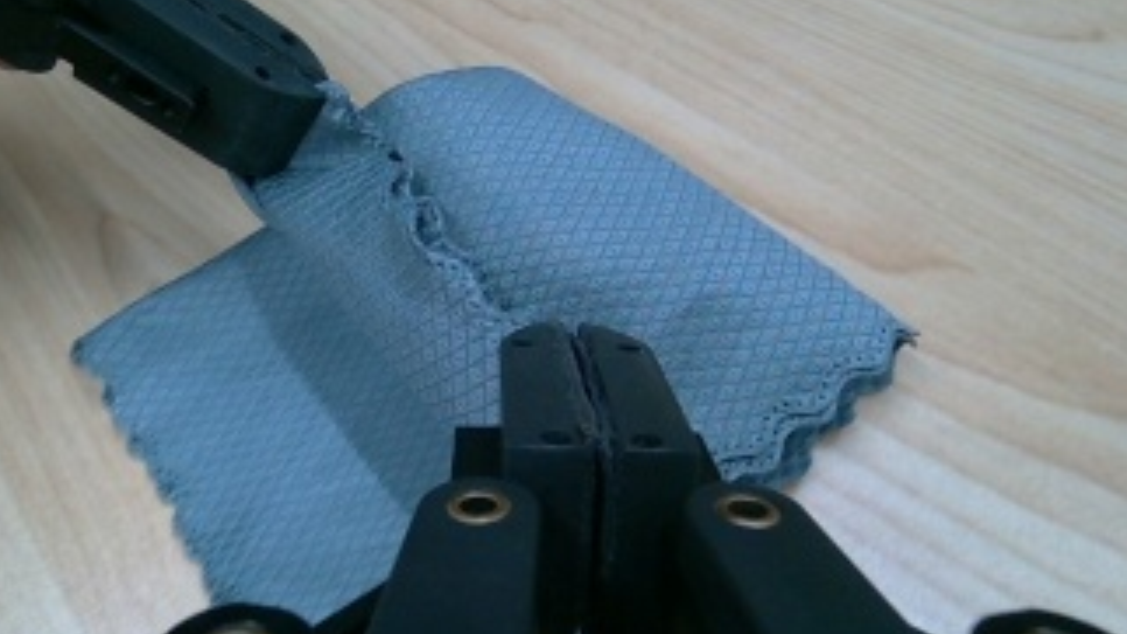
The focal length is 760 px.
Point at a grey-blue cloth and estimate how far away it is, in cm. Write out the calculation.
Pixel: (474, 215)
Endpoints: (116, 414), (765, 224)
Apparent size = √((765 - 116)² + (414 - 224)²) = 676 px
Real size ≈ 13.2 cm
Depth = focal length × real size / apparent size = 760 × 13.2 / 676 = 14.8 cm
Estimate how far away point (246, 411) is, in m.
0.151
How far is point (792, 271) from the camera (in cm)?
12.7
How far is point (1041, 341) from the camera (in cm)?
14.8
